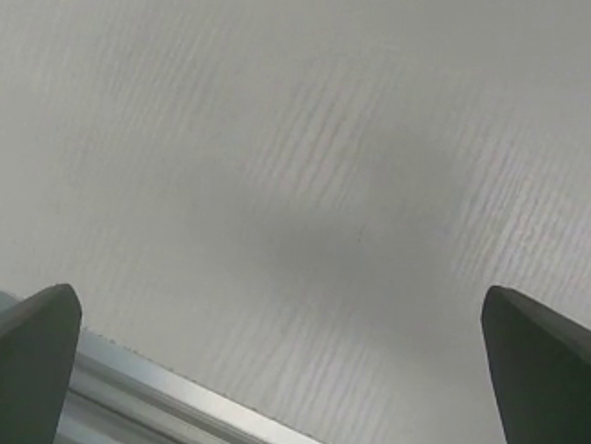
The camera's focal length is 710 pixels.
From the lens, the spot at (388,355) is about 11.8 inches away.
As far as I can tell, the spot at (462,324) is 11.6 inches from the camera.
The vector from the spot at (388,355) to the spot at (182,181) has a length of 4.5 inches.
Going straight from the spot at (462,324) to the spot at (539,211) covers 2.2 inches.
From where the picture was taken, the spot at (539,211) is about 11.3 inches away.
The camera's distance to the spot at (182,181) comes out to 12.0 inches.
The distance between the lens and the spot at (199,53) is 11.8 inches.
